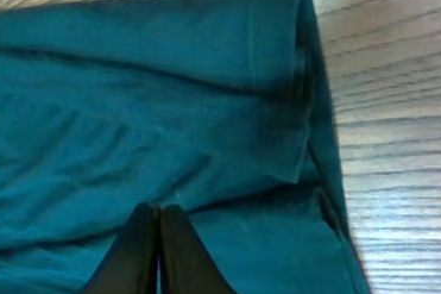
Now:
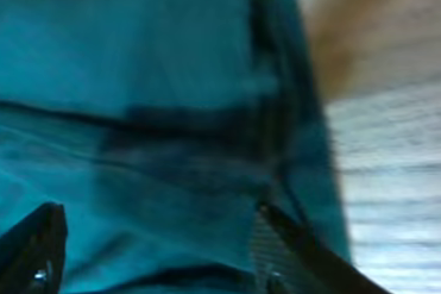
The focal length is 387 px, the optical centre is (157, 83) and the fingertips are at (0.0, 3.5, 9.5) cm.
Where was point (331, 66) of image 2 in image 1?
[332, 57]
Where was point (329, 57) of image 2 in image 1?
[331, 52]
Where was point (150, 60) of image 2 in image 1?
[235, 49]
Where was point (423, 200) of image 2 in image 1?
[384, 143]
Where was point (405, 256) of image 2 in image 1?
[375, 183]
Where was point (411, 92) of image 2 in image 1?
[376, 74]
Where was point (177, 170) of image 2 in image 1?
[249, 114]
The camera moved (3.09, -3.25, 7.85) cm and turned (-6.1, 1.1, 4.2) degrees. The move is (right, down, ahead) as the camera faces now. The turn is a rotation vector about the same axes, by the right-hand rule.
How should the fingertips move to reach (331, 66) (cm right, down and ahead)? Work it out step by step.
In image 1: (332, 57)
Lens distortion: small
Corrected for the turn = (332, 57) rotated by (6.1, -1.1, -4.2) degrees = (322, 3)
Parallax in y = 3 − 66 = -63 px
Pixels from centre = 3 − 83 = -80 px
Depth = (focal length × move down − pixels from centre × move ahead) / parallax = (387 × (-3.25) − (-80) × 7.85) / (-63) = (-1257.75 − (-628)) / (-63) = -629.75 / (-63) = 10.0 cm
Right of the camera = (x − centre x) × depth / focal length = (331 − 157) × 10.0 / 387 = 4.5 cm
Down from the camera = (y − centre y) × depth / focal length = (66 − 83) × 10.0 / 387 = -0.4 cm
From the fingertips = (right, down, depth) − fingertips = (4.5, -0.4, 10.0) − (0.0, 3.5, 9.5) = (4.5, -3.9, 0.5) cm
Between the fingers? no
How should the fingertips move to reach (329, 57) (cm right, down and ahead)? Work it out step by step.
In image 1: (331, 52)
Lens distortion: small
Corrected for the turn = (331, 52) rotated by (6.1, -1.1, -4.2) degrees = (321, -2)
Parallax in y = -2 − 57 = -59 px
Pixels from centre = -2 − 83 = -85 px
Depth = (focal length × move down − pixels from centre × move ahead) / parallax = (387 × (-3.25) − (-85) × 7.85) / (-59) = (-1257.75 − (-667.25)) / (-59) = -590.5 / (-59) = 10.0 cm
Right of the camera = (x − centre x) × depth / focal length = (329 − 157) × 10.0 / 387 = 4.4 cm
Down from the camera = (y − centre y) × depth / focal length = (57 − 83) × 10.0 / 387 = -0.7 cm
From the fingertips = (right, down, depth) − fingertips = (4.4, -0.7, 10.0) − (0.0, 3.5, 9.5) = (4.4, -4.2, 0.5) cm
Between the fingers? no
